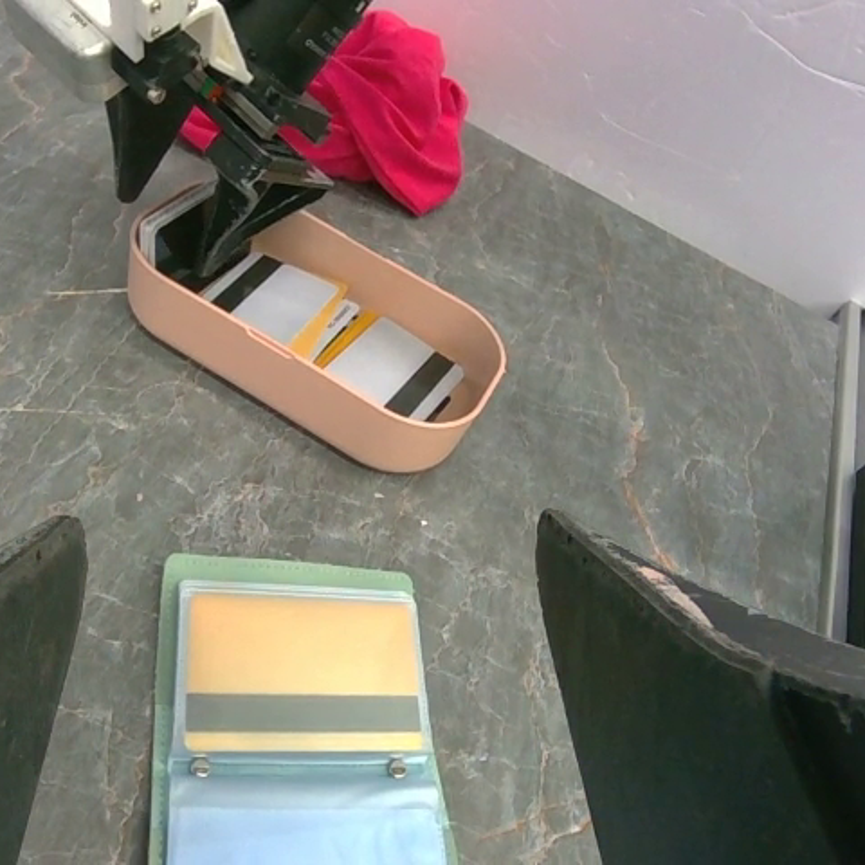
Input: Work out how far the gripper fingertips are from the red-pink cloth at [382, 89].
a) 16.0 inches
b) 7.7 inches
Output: a) 16.0 inches
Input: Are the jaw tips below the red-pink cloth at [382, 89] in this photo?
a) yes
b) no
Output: a) yes
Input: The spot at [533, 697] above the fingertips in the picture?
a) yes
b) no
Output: b) no
